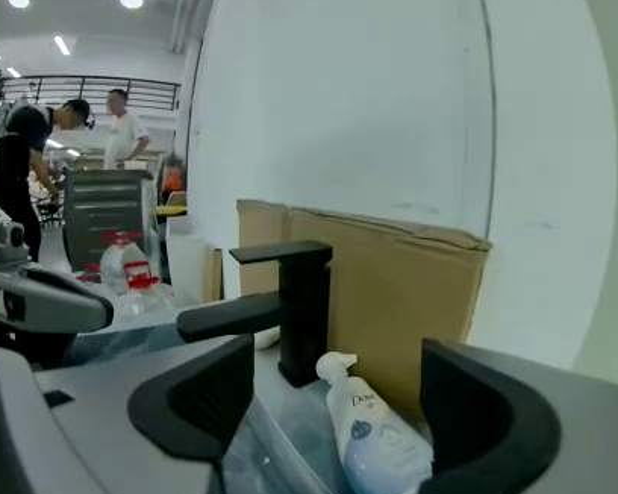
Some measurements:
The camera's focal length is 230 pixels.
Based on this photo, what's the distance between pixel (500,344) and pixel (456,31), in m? approx 0.310 m
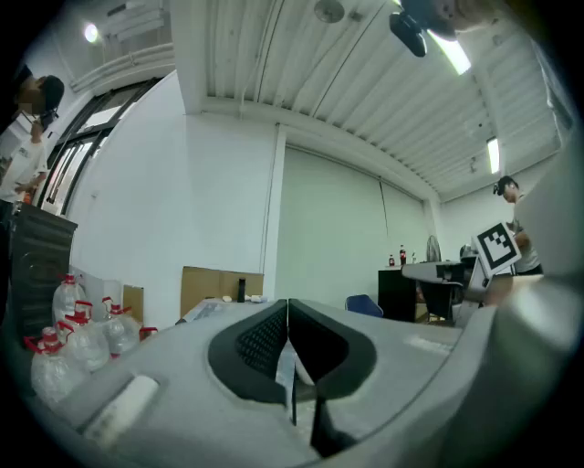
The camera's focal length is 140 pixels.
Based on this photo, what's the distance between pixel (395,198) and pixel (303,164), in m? approx 1.996 m
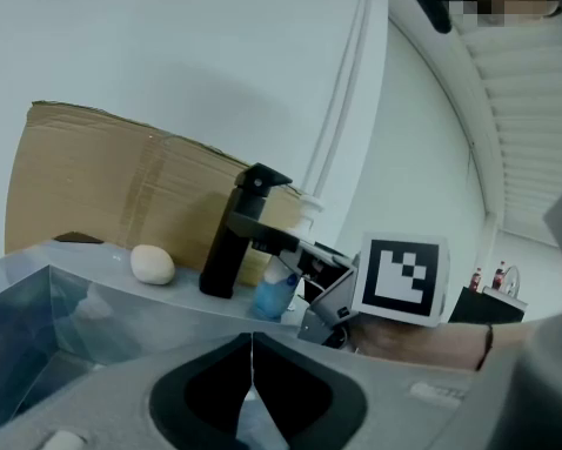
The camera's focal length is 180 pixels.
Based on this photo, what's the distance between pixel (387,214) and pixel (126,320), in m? approx 0.853 m
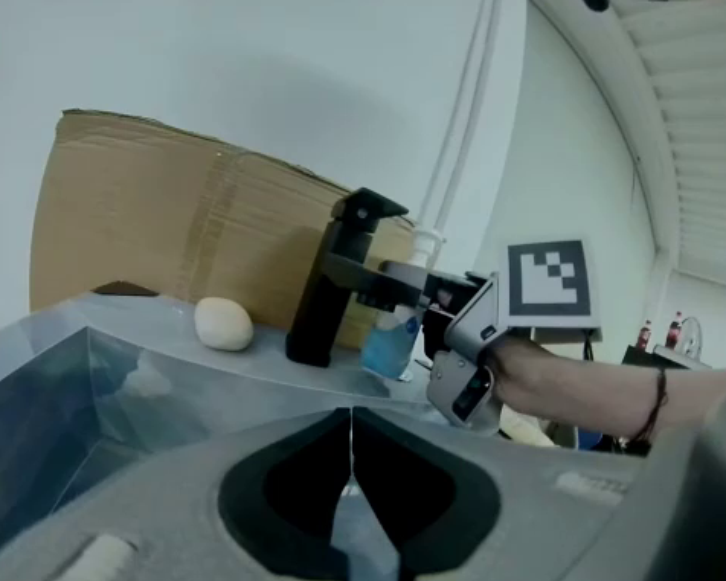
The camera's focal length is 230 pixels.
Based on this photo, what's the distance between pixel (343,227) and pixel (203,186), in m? approx 0.182 m
